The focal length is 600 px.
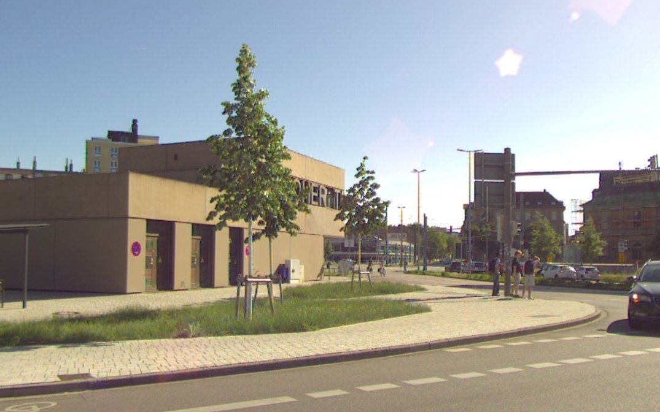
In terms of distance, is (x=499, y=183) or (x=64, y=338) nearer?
(x=64, y=338)

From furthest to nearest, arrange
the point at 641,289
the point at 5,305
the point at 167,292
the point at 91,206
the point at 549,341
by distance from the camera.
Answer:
the point at 91,206, the point at 167,292, the point at 5,305, the point at 641,289, the point at 549,341

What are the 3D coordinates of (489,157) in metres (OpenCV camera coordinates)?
(6.99, -2.05, 26.89)

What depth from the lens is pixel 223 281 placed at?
29177mm

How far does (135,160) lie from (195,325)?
82.2 ft

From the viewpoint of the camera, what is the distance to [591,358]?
8.48m

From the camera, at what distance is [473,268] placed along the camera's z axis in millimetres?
55694

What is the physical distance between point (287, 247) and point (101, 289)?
13743 mm

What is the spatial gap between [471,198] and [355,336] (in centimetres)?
1738

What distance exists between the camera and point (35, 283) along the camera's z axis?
80.8 feet

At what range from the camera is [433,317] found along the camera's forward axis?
544 inches

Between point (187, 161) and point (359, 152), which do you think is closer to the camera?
point (359, 152)

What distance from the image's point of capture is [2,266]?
83.6 ft

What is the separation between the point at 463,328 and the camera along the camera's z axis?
36.7 ft

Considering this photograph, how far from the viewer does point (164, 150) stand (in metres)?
33.9

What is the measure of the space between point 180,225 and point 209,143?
1256 cm

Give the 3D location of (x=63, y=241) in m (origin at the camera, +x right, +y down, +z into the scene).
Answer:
(-10.75, 1.38, 24.17)

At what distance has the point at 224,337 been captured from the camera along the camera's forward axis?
10316 millimetres

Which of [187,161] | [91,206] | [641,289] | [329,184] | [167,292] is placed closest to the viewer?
[641,289]

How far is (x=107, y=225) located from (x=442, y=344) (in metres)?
17.2

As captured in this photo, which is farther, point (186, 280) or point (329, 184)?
point (329, 184)

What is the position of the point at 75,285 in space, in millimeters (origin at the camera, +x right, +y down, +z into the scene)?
(-10151, 3043, 23819)

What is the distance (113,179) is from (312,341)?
53.1 ft
